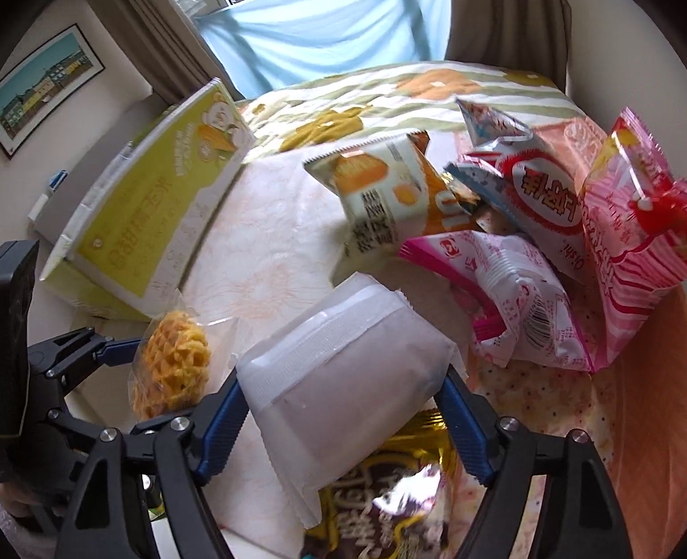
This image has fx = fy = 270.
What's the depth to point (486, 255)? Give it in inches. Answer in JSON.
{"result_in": 4.5}
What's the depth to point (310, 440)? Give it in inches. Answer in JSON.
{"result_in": 3.3}
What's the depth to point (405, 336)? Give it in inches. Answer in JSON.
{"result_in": 4.1}
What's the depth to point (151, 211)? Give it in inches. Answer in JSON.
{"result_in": 8.1}
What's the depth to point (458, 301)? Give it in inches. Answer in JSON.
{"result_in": 6.2}
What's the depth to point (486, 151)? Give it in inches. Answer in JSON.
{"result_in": 5.2}
